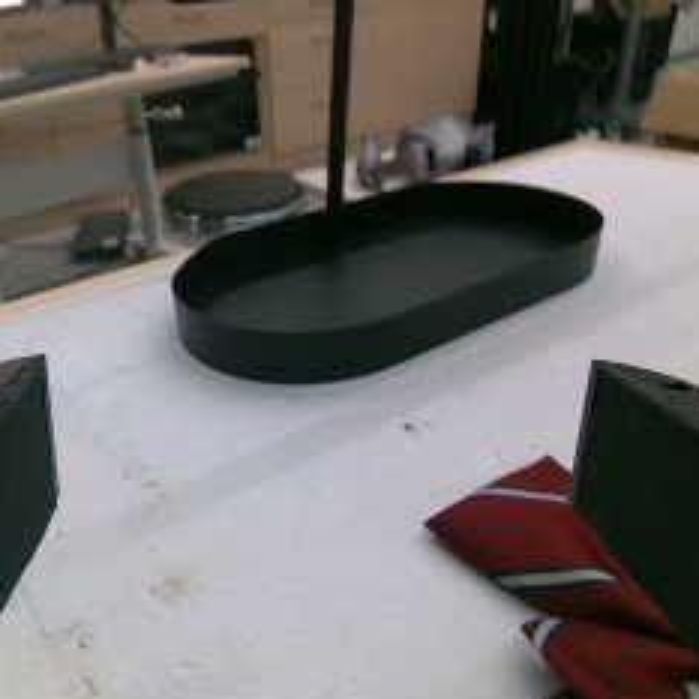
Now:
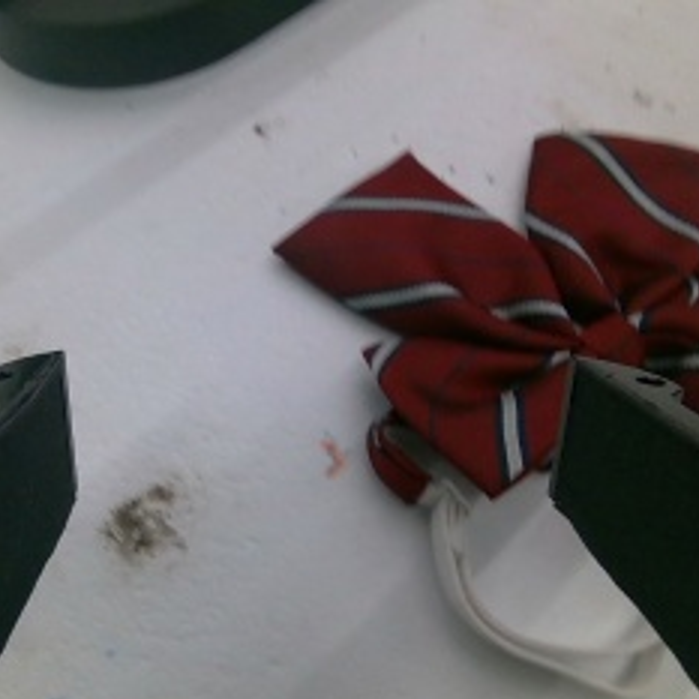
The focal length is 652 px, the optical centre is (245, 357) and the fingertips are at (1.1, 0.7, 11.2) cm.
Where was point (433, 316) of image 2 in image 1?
[594, 598]
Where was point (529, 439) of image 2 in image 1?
out of view
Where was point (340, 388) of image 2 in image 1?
[498, 665]
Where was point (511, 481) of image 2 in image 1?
out of view
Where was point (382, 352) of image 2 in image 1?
[543, 628]
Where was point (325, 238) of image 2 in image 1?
[476, 518]
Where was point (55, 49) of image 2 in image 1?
[239, 346]
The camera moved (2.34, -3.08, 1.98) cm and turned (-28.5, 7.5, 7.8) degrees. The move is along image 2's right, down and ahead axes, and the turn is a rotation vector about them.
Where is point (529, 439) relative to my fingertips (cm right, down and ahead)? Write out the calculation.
Match in image 1: out of view, so can't triangulate
Estimated depth: about 16.6 cm
Right of the camera = (x - centre x) * depth / focal length = (529 - 245) * 16.6 / 652 = 7.2 cm
Down from the camera = (y - centre y) * depth / focal length = (439 - 357) * 16.6 / 652 = 2.1 cm
From the fingertips = (right, down, depth) - fingertips = (7.2, 2.1, 16.6) - (1.1, 0.7, 11.2) = (6.1, 1.4, 5.4) cm
Would the fingertips close on that exact spot? no
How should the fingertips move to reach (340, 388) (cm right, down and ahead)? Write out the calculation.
Match in image 1: (498, 665)
Lens distortion: small
With the camera's turn undone = (498, 665) rotated by (28.5, -7.5, -7.8) degrees = (400, 290)
Parallax in y = 290 - 388 = -98 px
Pixels from centre = 290 - 357 = -67 px
Depth = (focal length * move down - pixels from centre * move ahead) / parallax = (652 * (-3.08) - (-67) * 1.98) / (-98) = (-2008.16 - (-132.66)) / (-98) = -1875.5 / (-98) = 19.1 cm
Right of the camera = (x - centre x) * depth / focal length = (340 - 245) * 19.1 / 652 = 2.8 cm
Down from the camera = (y - centre y) * depth / focal length = (388 - 357) * 19.1 / 652 = 0.9 cm
From the fingertips = (right, down, depth) - fingertips = (2.8, 0.9, 19.1) - (1.1, 0.7, 11.2) = (1.7, 0.2, 7.9) cm
Would the fingertips close on that exact spot? no
